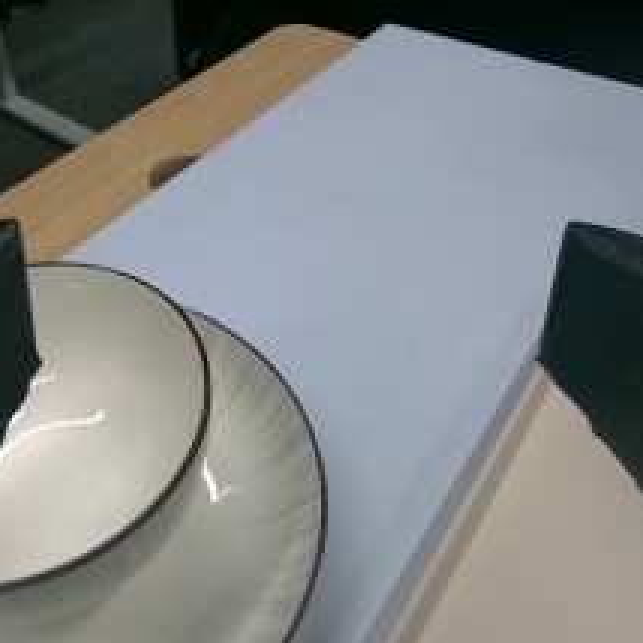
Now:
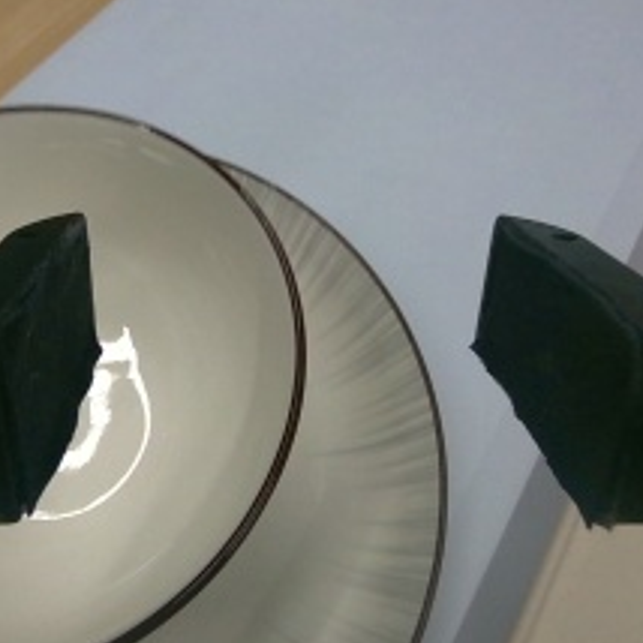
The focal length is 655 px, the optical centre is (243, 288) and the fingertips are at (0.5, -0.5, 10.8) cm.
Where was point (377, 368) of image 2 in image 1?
[289, 456]
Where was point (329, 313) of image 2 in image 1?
[259, 419]
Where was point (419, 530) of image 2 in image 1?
[304, 564]
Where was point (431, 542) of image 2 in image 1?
[309, 570]
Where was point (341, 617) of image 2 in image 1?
[246, 635]
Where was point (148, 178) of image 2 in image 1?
[116, 301]
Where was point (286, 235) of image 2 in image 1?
[232, 362]
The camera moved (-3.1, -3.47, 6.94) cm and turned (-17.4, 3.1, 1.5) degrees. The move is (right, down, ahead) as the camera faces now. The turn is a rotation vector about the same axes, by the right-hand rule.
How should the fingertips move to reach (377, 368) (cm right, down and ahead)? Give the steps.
In image 1: (289, 456)
Lens distortion: small
With the camera's turn undone = (289, 456) rotated by (17.4, -3.1, -1.5) degrees = (254, 253)
Parallax in x = 254 - 377 = -123 px
Pixels from centre = 254 - 243 = 11 px
Depth = (focal length * move right - pixels from centre * move ahead) / parallax = (655 * (-3.1) - 11 * 6.94) / (-123) = (-2030.5 - 76.34) / (-123) = -2106.84 / (-123) = 17.1 cm
Right of the camera = (x - centre x) * depth / focal length = (377 - 243) * 17.1 / 655 = 3.5 cm
Down from the camera = (y - centre y) * depth / focal length = (368 - 288) * 17.1 / 655 = 2.1 cm
From the fingertips = (right, down, depth) - fingertips = (3.5, 2.1, 17.1) - (0.5, -0.5, 10.8) = (3.0, 2.6, 6.3) cm
Would the fingertips close on that exact spot? no
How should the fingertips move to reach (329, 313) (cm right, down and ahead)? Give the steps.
In image 1: (259, 419)
Lens distortion: small
With the camera's turn undone = (259, 419) rotated by (17.4, -3.1, -1.5) degrees = (224, 218)
Parallax in x = 224 - 329 = -105 px
Pixels from centre = 224 - 243 = -19 px
Depth = (focal length * move right - pixels from centre * move ahead) / parallax = (655 * (-3.1) - (-19) * 6.94) / (-105) = (-2030.5 - (-131.86)) / (-105) = -1898.64 / (-105) = 18.1 cm
Right of the camera = (x - centre x) * depth / focal length = (329 - 243) * 18.1 / 655 = 2.4 cm
Down from the camera = (y - centre y) * depth / focal length = (313 - 288) * 18.1 / 655 = 0.7 cm
From the fingertips = (right, down, depth) - fingertips = (2.4, 0.7, 18.1) - (0.5, -0.5, 10.8) = (1.9, 1.2, 7.3) cm
Would the fingertips close on that exact spot? no
